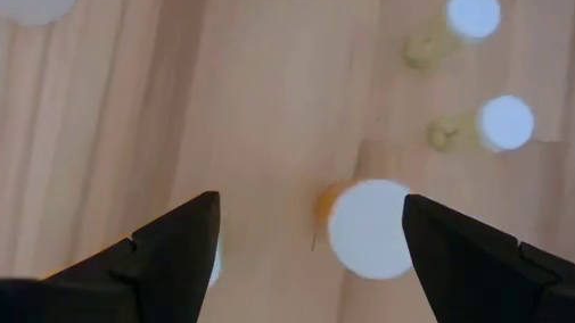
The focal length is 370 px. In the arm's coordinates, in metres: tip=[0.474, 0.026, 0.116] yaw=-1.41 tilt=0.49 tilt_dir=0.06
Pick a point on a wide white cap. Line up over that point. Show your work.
Wide white cap: pixel (506, 119)
Where the gripper would land: (291, 208)
Offset right in the image ≈ 0.102 m
Offset up in the image ≈ 0.043 m
Image right, in the arm's axes = (cos(yaw), sin(yaw)) = (cos(-1.41), sin(-1.41)) = (0.160, -0.987)
Image up, in the arm's axes = (-sin(yaw), cos(yaw)) = (0.987, 0.160)
Move = offset right * image right + offset up * image up = 0.102 * (0.160, -0.987) + 0.043 * (0.987, 0.160) = (0.059, -0.094) m
Target = tip + move = (0.474, 0.026) + (0.059, -0.094) = (0.533, -0.068) m
Length of the move = sqrt(0.059^2 + (-0.094)^2) = 0.111 m
Lined up before the move (within 0.02 m)? 0.111 >= 0.02, so no
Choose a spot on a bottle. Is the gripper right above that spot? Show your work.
Bottle: pixel (460, 26)
Where the gripper would land: (291, 208)
Offset right in the image ≈ 0.079 m
Offset up in the image ≈ 0.089 m
Image right, in the arm's axes = (cos(yaw), sin(yaw)) = (cos(-1.41), sin(-1.41)) = (0.160, -0.987)
Image up, in the arm's axes = (-sin(yaw), cos(yaw)) = (0.987, 0.160)
Move = offset right * image right + offset up * image up = 0.079 * (0.160, -0.987) + 0.089 * (0.987, 0.160) = (0.100, -0.064) m
Target = tip + move = (0.474, 0.026) + (0.100, -0.064) = (0.574, -0.038) m
Length of the move = sqrt(0.100^2 + (-0.064)^2) = 0.119 m
Lined up (within 0.02 m)? 0.119 >= 0.02, so no
